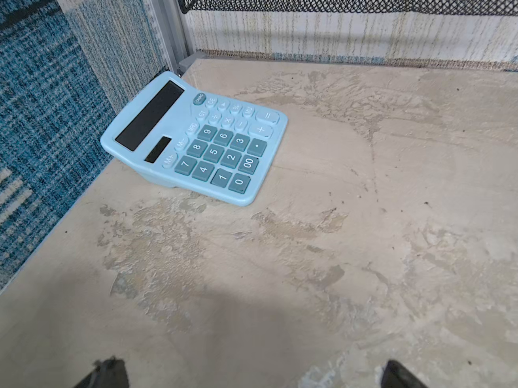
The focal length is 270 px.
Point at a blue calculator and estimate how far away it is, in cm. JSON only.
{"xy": [200, 141], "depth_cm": 25.4}
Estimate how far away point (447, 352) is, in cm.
15.6
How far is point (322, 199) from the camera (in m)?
0.229
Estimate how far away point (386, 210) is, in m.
0.217
